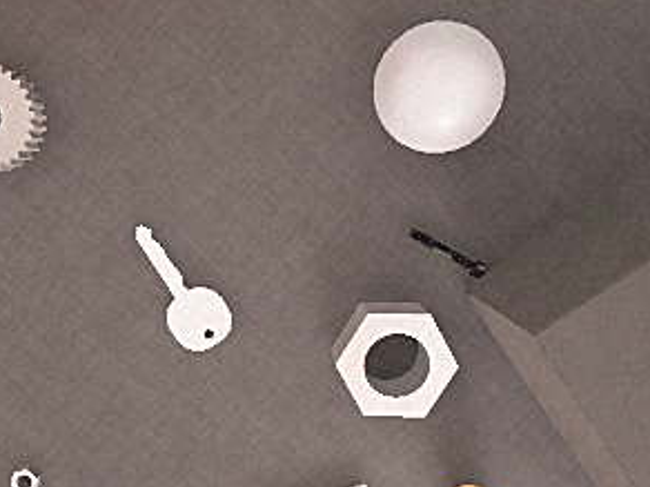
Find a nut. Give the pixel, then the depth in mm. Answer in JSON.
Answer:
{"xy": [404, 388], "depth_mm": 262}

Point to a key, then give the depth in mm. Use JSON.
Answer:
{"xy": [188, 303], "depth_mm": 260}

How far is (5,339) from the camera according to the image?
0.259 metres

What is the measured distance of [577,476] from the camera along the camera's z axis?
0.286 m

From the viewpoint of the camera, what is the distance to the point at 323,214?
0.868 feet

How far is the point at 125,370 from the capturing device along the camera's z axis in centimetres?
26.5

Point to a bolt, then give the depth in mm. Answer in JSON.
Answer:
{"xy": [450, 254], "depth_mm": 266}

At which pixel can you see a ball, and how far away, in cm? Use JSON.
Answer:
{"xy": [439, 85], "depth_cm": 22.0}
